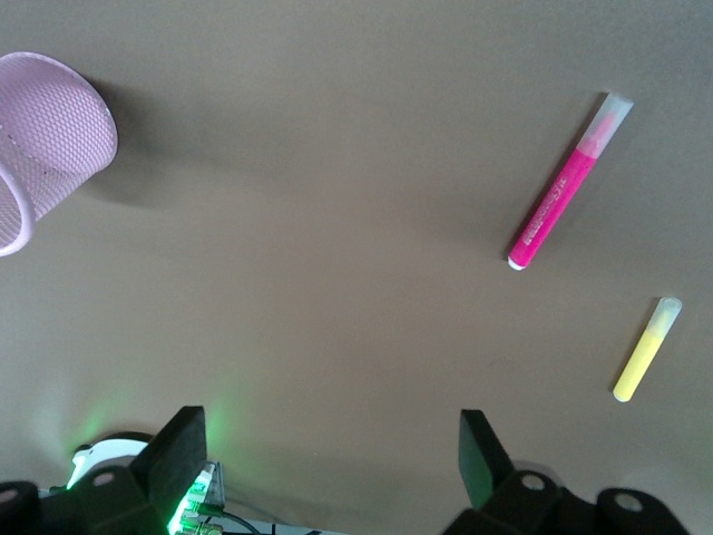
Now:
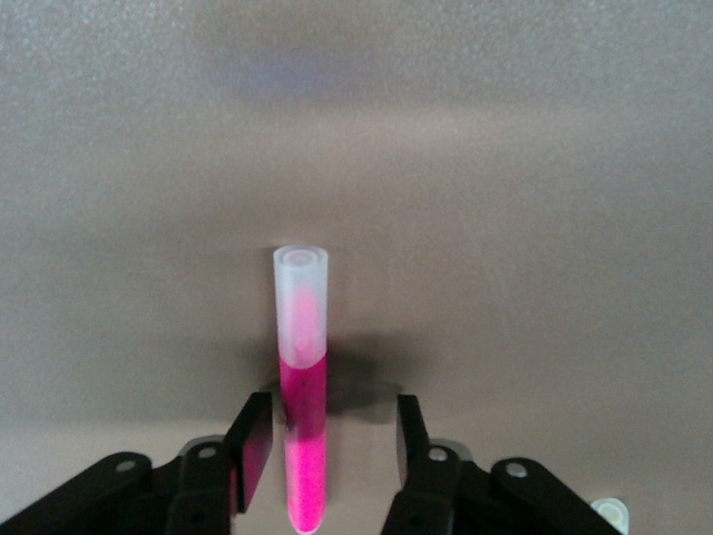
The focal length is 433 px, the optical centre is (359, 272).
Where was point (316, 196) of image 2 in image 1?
[644, 70]
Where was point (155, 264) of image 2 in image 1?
[544, 86]
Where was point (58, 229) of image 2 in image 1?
[513, 54]
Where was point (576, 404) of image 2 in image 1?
[693, 226]
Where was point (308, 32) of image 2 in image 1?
out of view
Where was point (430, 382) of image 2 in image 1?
[629, 192]
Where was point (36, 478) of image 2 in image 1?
[384, 202]
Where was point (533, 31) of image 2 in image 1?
out of view
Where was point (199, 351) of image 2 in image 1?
[530, 142]
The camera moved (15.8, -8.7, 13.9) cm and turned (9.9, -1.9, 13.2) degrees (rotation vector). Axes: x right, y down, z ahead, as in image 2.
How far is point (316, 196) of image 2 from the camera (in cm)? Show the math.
In image 1: (644, 70)
Lens distortion: small
Without the rotation = (644, 70) rotated by (-9.9, 1.9, -13.2) degrees = (600, 95)
Disparity in x = 600 - 316 = 284 px
Pixels from centre = 600 - 359 = 241 px
Depth = (focal length · move right - pixels from centre · move ahead) / disparity = (433 · 15.8 - 241 · 13.9) / 284 = (6841.4 - 3349.9) / 284 = 3491.5 / 284 = 12.3 cm
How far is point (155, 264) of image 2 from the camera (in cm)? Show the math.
In image 1: (544, 86)
Lens distortion: small
Without the rotation = (544, 86) rotated by (-9.9, 1.9, -13.2) degrees = (512, 131)
Disparity in x = 512 - 155 = 357 px
Pixels from centre = 512 - 359 = 153 px
Depth = (focal length · move right - pixels from centre · move ahead) / disparity = (433 · 15.8 - 153 · 13.9) / 357 = (6841.4 - 2126.7) / 357 = 4714.7 / 357 = 13.2 cm
